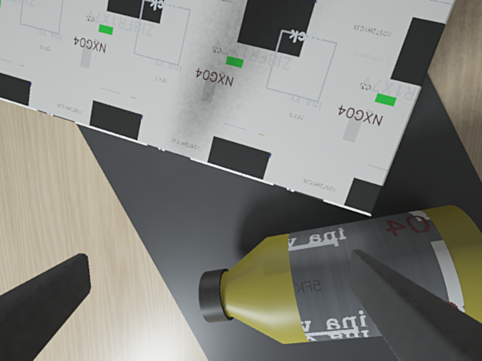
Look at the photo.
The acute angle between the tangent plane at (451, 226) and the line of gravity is 29°.
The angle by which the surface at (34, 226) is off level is 0°.
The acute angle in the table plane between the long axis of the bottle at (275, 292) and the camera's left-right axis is 15°.
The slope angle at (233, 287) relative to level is 46°.
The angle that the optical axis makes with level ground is 74°.
